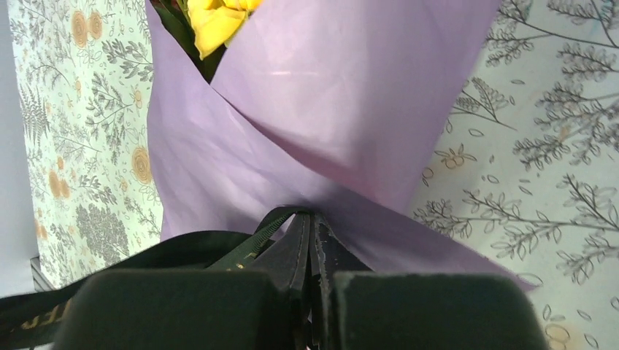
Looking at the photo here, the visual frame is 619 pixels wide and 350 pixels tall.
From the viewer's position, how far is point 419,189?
17.0 cm

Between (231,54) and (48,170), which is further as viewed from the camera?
(48,170)

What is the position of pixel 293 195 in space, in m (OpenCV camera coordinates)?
(-0.009, 0.008, 0.147)

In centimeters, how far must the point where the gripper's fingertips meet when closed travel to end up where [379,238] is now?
3.3

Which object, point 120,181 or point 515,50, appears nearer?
point 515,50

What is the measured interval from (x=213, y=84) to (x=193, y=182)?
2.83 inches

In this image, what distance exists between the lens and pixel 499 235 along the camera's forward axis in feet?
0.50

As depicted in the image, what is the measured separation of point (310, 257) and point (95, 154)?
0.41 metres

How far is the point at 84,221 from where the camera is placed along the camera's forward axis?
0.45 meters

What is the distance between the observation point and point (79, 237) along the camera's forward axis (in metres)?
0.47

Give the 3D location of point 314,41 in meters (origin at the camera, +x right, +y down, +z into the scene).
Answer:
(0.001, -0.049, 0.111)

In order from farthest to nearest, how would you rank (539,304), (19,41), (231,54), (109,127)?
(19,41) > (109,127) > (539,304) > (231,54)

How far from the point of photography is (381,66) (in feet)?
0.39

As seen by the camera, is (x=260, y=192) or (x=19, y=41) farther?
(x=19, y=41)

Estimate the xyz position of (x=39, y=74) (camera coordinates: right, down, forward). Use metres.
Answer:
(-0.390, -0.149, 0.447)

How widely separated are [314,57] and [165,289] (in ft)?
0.33

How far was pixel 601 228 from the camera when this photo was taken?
0.13 meters

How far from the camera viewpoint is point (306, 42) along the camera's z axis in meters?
0.11

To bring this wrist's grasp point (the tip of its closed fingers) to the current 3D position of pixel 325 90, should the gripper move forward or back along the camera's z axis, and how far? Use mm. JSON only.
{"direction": "back", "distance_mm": 32}

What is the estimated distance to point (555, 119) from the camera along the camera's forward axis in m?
0.13

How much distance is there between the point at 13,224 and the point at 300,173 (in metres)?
0.75

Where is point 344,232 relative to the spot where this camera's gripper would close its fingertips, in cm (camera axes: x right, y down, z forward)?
(1.6, 0.7, 0.1)

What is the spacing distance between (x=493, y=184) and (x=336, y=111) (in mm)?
87

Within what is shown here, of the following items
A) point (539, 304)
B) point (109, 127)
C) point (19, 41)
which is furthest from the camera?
point (19, 41)

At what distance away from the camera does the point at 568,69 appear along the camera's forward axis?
12.7 centimetres

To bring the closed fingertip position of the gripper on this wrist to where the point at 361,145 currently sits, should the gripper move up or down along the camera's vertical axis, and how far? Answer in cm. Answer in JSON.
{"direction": "up", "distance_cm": 3.2}

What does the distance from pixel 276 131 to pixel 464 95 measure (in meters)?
0.09
